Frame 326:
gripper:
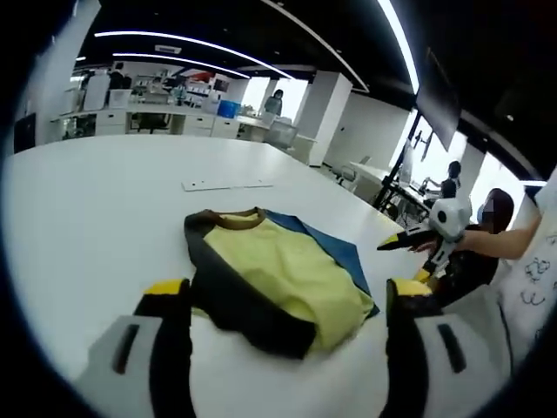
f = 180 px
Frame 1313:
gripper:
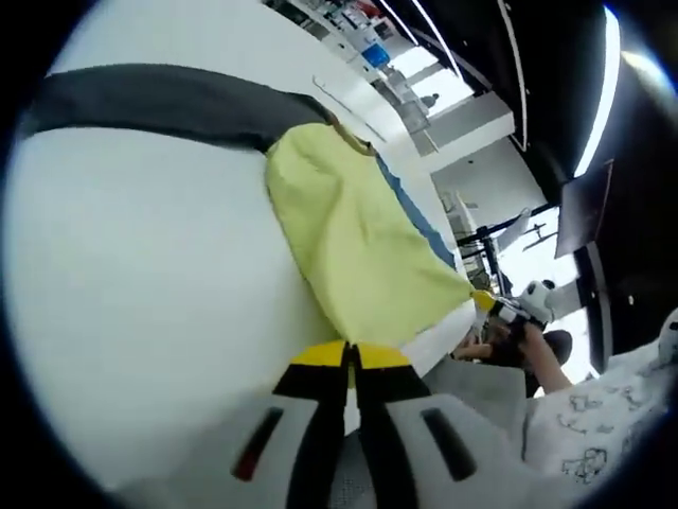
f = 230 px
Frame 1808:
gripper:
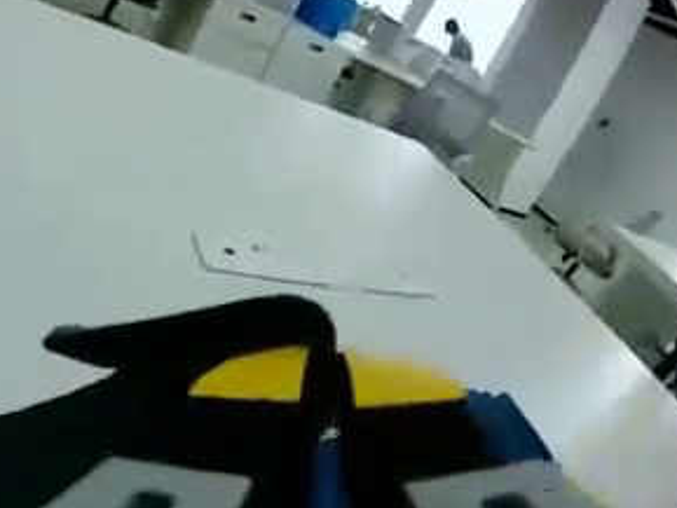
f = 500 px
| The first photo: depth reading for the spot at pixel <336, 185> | 91cm |
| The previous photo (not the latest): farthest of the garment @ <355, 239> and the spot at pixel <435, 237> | the spot at pixel <435, 237> |
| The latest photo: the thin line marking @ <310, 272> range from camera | 49cm |
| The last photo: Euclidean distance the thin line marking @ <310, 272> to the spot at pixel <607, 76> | 480cm |
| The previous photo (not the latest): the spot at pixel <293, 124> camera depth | 26cm |
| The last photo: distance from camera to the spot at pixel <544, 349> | 61cm |
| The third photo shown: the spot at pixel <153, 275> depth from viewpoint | 36cm |
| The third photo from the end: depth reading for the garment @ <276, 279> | 22cm |
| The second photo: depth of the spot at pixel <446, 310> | 34cm |
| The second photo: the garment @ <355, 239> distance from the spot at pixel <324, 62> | 66cm |
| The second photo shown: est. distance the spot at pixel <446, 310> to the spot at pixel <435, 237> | 29cm |
